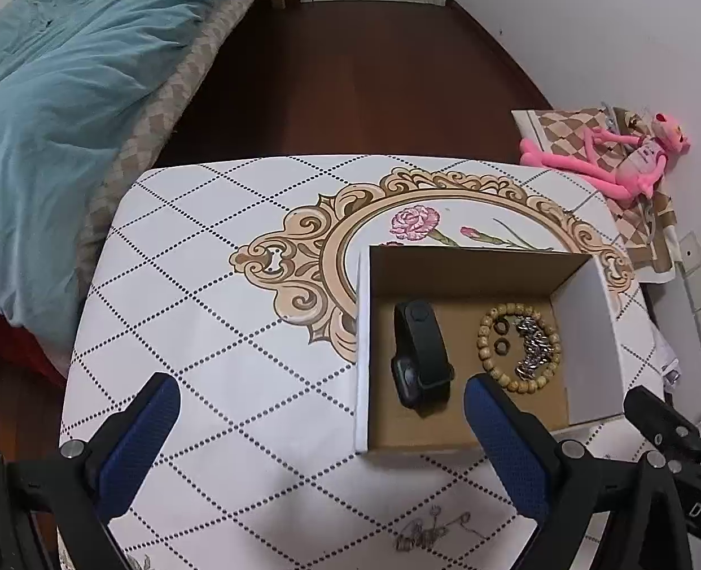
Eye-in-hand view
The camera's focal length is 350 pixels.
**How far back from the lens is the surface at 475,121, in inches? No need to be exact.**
42 inches

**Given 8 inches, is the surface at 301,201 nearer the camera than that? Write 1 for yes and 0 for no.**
0

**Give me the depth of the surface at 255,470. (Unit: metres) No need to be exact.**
0.21 metres

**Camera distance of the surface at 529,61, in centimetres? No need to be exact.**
108 centimetres

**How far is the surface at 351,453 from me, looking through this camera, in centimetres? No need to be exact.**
22 centimetres

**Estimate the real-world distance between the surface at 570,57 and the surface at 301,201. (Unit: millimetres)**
1182 millimetres

